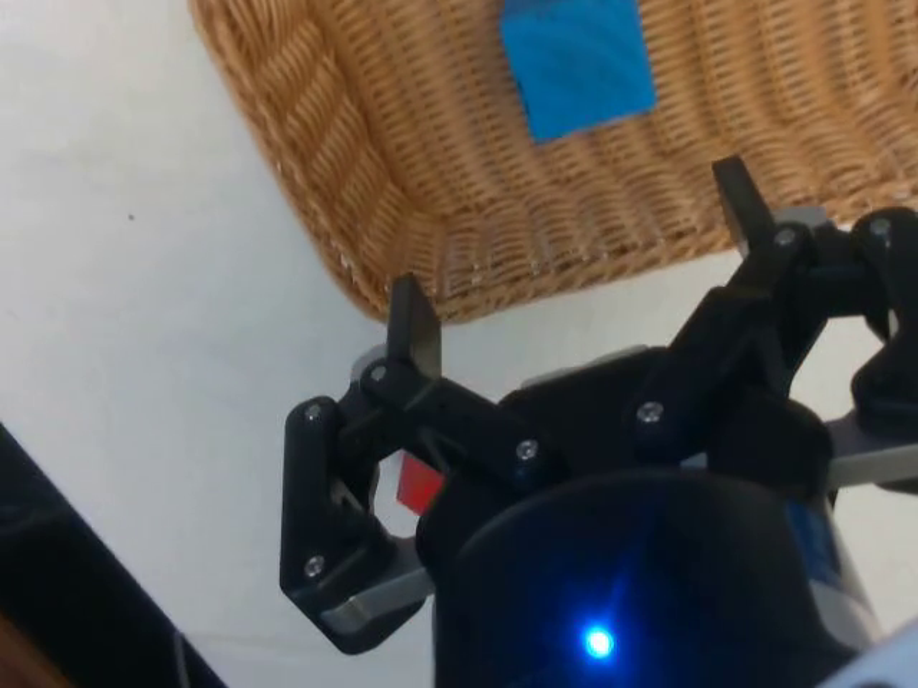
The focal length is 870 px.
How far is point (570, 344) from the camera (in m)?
0.492
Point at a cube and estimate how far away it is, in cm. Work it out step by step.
Pixel: (577, 62)
Opposite edges: (511, 74), (644, 45)
Size in the image = √((644 - 511)² + (74 - 45)²) = 136 px
Physical size ≈ 4.8 cm
Distance = focal length × physical size / size in the image = 870 × 4.8 / 136 = 30.7 cm
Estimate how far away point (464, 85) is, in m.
0.386
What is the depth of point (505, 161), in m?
0.406
